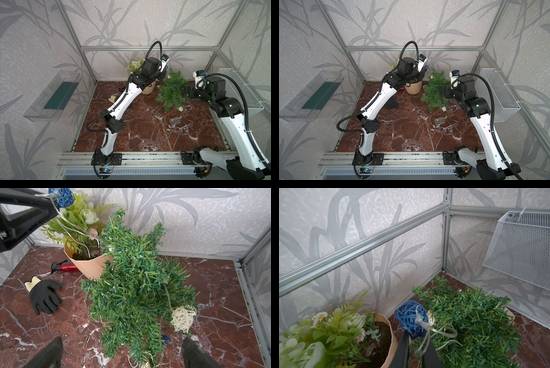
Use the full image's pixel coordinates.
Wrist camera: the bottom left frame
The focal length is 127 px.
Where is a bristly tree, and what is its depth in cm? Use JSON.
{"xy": [133, 281], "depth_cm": 18.9}
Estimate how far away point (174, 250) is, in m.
0.637
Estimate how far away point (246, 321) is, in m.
0.419
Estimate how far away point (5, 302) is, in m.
0.605
